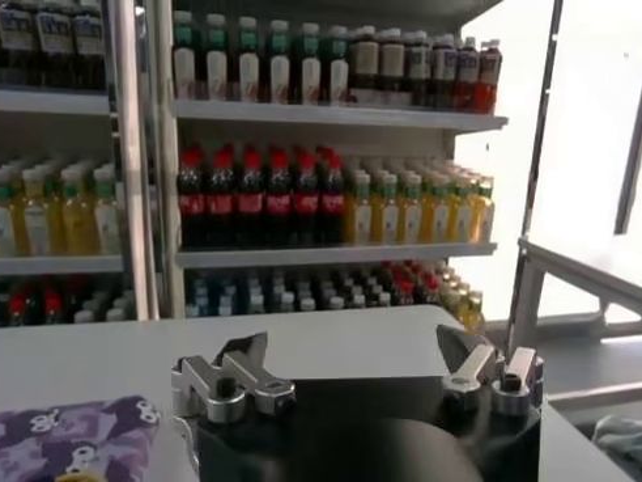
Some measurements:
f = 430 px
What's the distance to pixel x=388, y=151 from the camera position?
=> Roughly 145.9 centimetres.
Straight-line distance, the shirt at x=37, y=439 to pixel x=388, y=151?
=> Roughly 130.9 centimetres in a straight line.
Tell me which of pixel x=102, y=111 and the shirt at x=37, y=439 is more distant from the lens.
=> My answer is pixel x=102, y=111.
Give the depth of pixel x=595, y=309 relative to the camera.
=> 220.7 centimetres from the camera.
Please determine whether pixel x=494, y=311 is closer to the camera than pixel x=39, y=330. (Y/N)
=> N
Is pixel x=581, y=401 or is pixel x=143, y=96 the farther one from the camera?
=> It's pixel x=581, y=401.
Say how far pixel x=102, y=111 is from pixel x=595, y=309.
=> Estimated: 238.3 centimetres.
